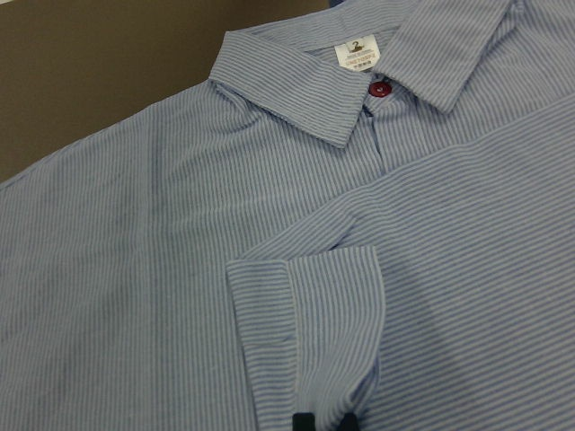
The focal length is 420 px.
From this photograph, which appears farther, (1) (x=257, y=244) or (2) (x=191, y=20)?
(2) (x=191, y=20)

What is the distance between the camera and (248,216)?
0.227m

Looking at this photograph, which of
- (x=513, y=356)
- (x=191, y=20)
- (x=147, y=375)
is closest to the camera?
(x=513, y=356)

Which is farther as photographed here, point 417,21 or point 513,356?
point 417,21

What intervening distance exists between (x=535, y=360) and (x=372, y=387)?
6.9 cm

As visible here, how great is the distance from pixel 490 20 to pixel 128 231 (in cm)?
24.7

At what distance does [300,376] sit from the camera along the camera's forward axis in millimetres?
186

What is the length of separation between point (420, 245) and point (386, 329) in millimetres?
44

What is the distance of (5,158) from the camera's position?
288 mm

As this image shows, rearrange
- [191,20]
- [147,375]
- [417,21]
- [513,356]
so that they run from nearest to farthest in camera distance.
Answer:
1. [513,356]
2. [147,375]
3. [417,21]
4. [191,20]

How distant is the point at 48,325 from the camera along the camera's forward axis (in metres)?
0.225

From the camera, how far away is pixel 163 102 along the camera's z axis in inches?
10.86

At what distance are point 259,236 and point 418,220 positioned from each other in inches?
3.24

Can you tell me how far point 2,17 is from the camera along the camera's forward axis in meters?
0.364

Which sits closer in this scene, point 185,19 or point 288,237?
point 288,237

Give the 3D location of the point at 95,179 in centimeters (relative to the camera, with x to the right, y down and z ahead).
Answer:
(-12.2, -2.2, 26.2)

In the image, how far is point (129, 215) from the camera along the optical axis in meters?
0.245

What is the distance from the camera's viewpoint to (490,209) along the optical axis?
0.666ft

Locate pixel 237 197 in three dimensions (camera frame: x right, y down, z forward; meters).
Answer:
(-0.029, -0.010, 0.236)

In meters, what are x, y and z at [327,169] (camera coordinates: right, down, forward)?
(0.022, -0.025, 0.230)

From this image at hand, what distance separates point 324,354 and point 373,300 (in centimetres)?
3.3

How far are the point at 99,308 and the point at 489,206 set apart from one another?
20.7 centimetres

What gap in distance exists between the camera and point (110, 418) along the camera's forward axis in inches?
7.76
